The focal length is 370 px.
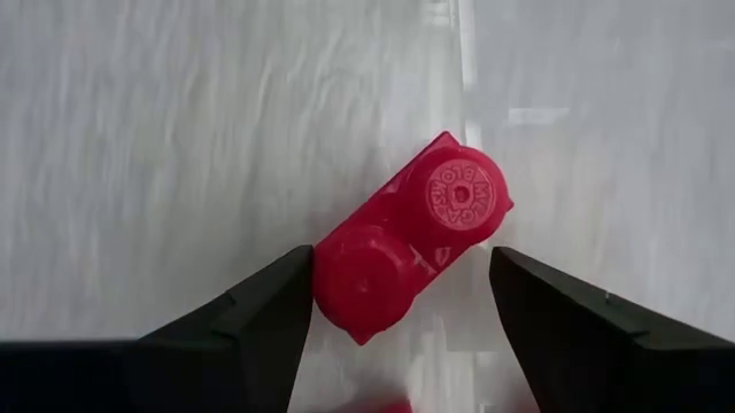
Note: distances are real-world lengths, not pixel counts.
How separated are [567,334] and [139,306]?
13.1 cm

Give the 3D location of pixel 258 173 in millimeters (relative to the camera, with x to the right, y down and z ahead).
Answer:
(-38, -12, 132)

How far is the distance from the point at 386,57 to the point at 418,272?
3.15 inches

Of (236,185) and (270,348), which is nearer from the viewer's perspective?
(270,348)

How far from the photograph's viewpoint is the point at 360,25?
0.445 feet

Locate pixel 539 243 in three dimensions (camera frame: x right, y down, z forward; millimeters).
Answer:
(61, 13, 131)

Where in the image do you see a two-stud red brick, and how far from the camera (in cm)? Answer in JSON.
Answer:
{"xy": [408, 239], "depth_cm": 10.1}

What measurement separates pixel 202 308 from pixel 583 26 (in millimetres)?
154

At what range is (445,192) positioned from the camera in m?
0.096

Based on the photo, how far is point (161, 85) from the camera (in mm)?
134

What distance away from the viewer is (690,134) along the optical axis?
133 millimetres

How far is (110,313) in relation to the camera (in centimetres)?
12.9

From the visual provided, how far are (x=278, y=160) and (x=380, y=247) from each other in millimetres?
57

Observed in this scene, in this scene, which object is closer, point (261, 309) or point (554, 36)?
point (261, 309)

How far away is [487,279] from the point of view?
0.130m

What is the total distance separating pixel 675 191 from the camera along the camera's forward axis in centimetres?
13.2

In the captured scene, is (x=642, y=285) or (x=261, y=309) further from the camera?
(x=642, y=285)

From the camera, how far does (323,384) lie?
0.418ft
